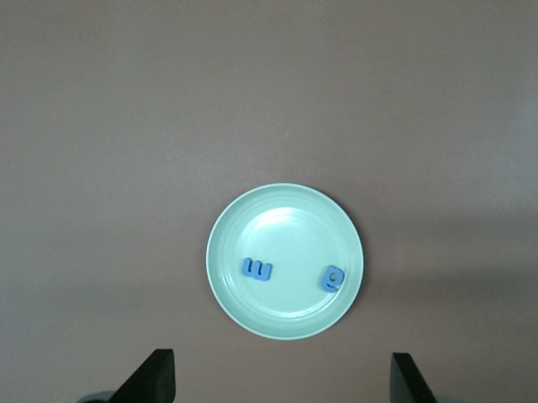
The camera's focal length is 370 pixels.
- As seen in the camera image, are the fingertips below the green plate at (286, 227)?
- Yes.
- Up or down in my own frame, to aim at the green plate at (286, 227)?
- Up.
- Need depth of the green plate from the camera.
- Estimated at 47.8 cm.
